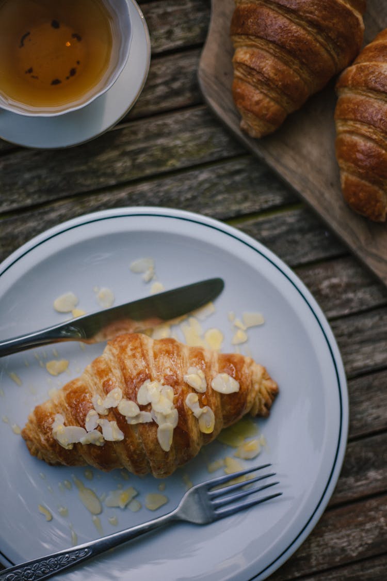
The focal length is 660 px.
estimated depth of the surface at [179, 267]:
435 millimetres
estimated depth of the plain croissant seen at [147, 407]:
391 millimetres
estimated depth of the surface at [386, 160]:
400 millimetres
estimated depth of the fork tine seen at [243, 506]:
422 millimetres
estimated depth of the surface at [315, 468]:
421 millimetres
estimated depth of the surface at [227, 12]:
433 millimetres
